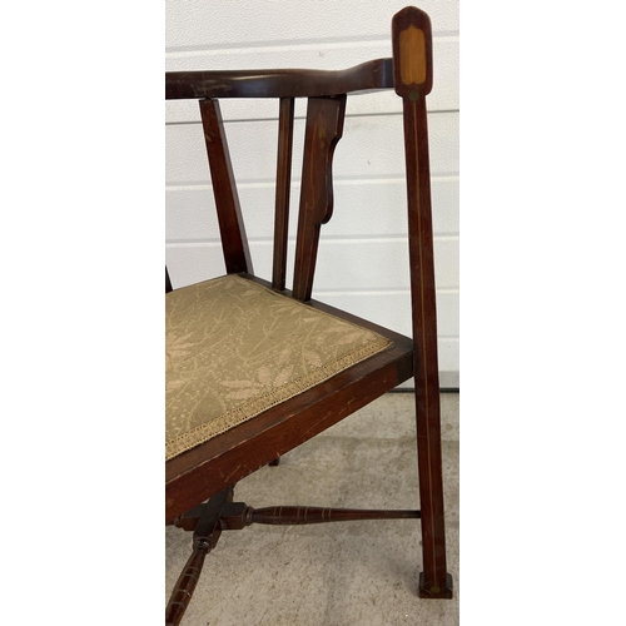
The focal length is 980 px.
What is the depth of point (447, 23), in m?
1.697
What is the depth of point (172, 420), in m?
1.079
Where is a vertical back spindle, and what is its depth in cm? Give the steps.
Pixel: (316, 185)
Endpoints: (301, 298), (328, 98)
Span in the image = sqrt((328 - 301)^2 + (298 - 98)^2) = 202 px
Actual span: about 26.3 cm
Distance from the camera = focal length * actual span / span in the image = 980 * 26.3 / 202 = 127.6 cm
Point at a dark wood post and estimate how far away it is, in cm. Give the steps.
Pixel: (422, 287)
Endpoints: (412, 11), (437, 592)
Span in the image = sqrt((437 - 412)^2 + (592 - 11)^2) = 582 px
Actual span: about 70.8 cm
Distance from the camera = focal length * actual span / span in the image = 980 * 70.8 / 582 = 119.2 cm
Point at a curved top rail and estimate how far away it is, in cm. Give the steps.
Pixel: (278, 82)
Endpoints: (165, 87), (391, 76)
Span in the image = sqrt((391 - 165)^2 + (87 - 76)^2) = 226 px
Actual span: about 30.2 cm
Distance from the camera = focal length * actual span / span in the image = 980 * 30.2 / 226 = 131.0 cm
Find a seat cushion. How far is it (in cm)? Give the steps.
Pixel: (246, 354)
Endpoints: (168, 379), (383, 337)
Span in the image = sqrt((383 - 168)^2 + (379 - 337)^2) = 219 px
Actual span: about 27.1 cm
Distance from the camera = focal length * actual span / span in the image = 980 * 27.1 / 219 = 121.3 cm
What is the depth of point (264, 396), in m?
1.126
